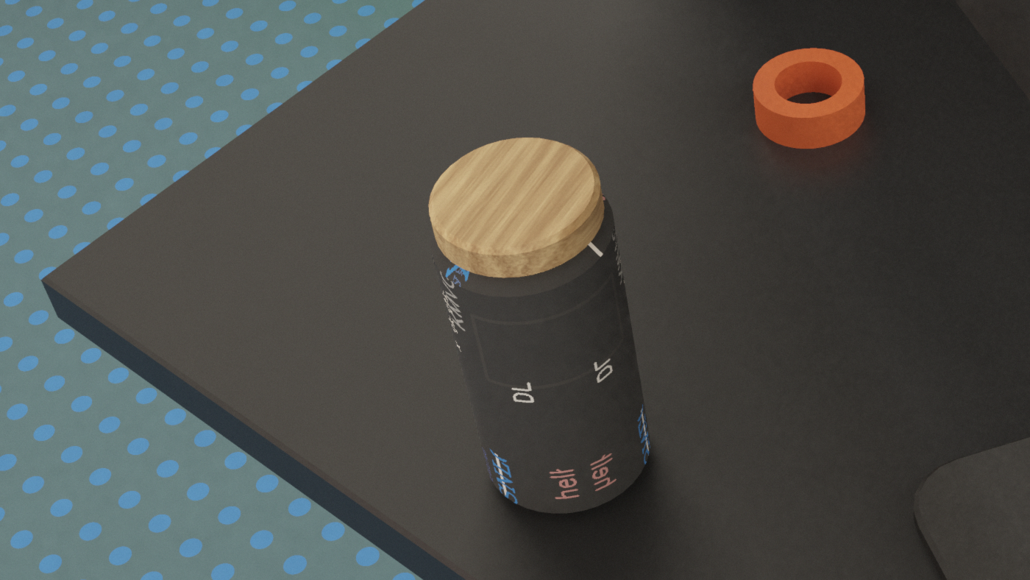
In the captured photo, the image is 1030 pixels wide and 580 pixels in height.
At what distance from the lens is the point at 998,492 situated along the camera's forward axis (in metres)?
0.74

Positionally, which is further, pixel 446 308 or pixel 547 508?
pixel 547 508

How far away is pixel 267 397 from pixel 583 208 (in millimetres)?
228

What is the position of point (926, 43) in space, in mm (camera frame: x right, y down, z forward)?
(204, -122, 955)

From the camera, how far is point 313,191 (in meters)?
0.95

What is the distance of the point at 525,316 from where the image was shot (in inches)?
27.28

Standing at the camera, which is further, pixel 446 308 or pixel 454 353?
pixel 454 353

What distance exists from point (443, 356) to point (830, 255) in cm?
17.8

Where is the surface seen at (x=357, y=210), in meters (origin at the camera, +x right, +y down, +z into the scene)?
(-0.076, -0.039, 0.933)

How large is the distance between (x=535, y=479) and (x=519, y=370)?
0.209 feet

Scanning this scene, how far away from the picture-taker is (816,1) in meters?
0.99

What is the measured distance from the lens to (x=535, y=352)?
0.71m

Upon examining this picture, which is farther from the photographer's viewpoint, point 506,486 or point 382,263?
point 382,263

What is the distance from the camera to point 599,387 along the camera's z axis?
72.9 cm

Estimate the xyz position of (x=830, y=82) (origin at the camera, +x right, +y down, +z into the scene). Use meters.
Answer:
(0.152, -0.100, 0.932)

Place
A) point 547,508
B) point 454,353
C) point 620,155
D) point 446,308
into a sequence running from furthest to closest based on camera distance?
point 620,155 > point 454,353 > point 547,508 > point 446,308

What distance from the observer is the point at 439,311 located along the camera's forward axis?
0.87m

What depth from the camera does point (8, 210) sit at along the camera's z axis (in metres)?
2.48

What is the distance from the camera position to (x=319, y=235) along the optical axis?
3.030 feet

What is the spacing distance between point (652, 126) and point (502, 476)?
0.794ft

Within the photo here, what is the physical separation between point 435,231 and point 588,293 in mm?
60

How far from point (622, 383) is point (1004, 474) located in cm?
15.2

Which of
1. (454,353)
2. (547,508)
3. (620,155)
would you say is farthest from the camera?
(620,155)
